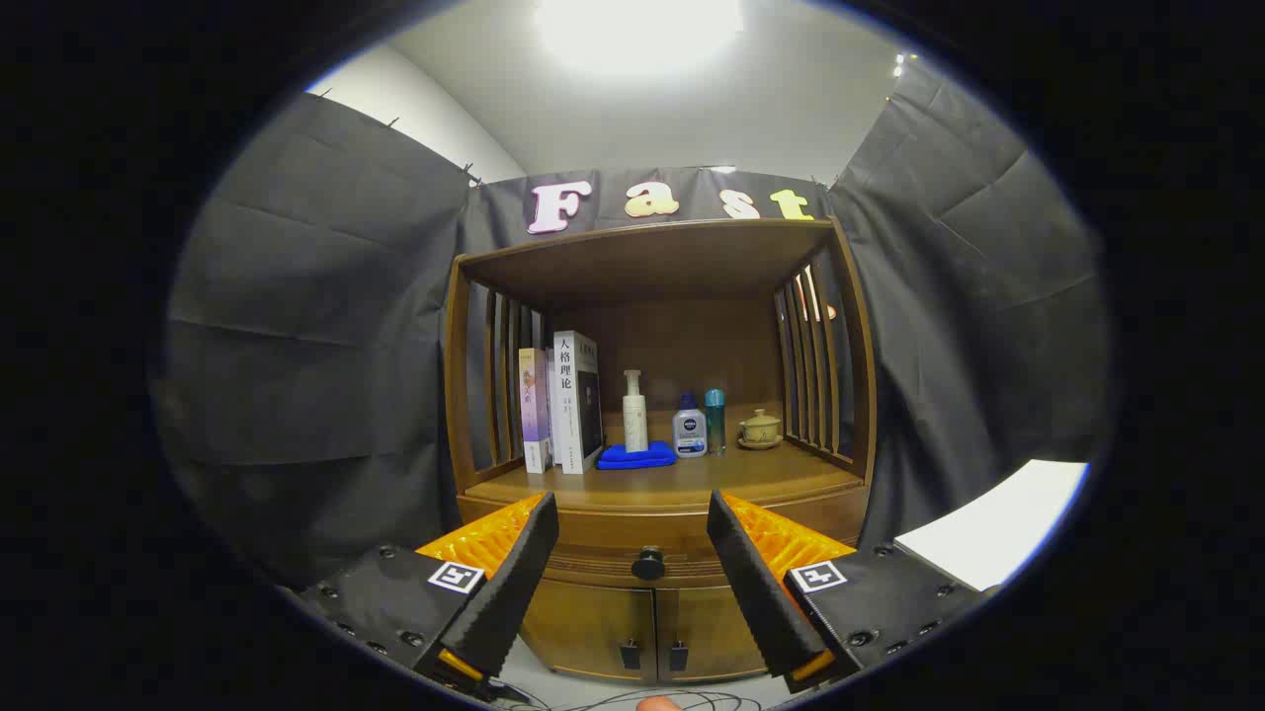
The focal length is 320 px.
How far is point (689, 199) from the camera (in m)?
1.30
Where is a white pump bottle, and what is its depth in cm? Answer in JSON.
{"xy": [634, 401], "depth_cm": 60.6}
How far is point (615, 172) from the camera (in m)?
1.35
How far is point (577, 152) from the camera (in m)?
2.13
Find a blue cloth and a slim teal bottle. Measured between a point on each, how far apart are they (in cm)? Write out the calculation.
Blue cloth: pixel (617, 457), depth: about 53.7 cm
Slim teal bottle: pixel (714, 398), depth: about 59.3 cm
Gap in the image plane: about 21.0 cm
Depth gap = 59.3 - 53.7 = 5.6 cm
Distance = sqrt(gap in the image plane^2 + depth gap^2) = sqrt(21.0^2 + 5.6^2) = 21.7 cm
